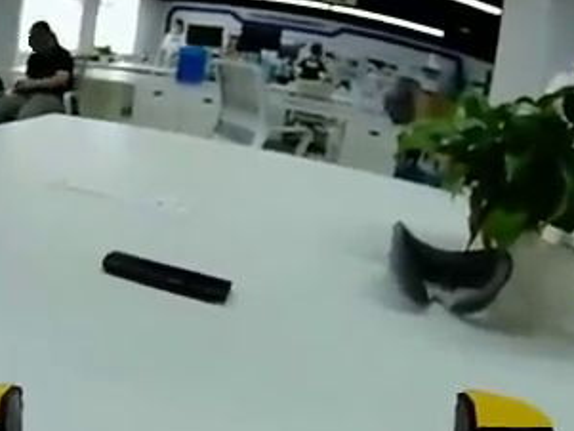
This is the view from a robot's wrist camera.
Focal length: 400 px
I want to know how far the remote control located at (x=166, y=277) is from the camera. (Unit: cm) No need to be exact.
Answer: 42 centimeters
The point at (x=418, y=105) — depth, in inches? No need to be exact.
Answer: 120 inches
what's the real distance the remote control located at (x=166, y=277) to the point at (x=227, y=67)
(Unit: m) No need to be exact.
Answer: 1.97 meters
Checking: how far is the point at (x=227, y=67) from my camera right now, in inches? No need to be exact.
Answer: 85 inches
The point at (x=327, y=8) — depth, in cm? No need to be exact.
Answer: 512 centimeters
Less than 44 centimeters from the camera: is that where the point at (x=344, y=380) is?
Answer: yes
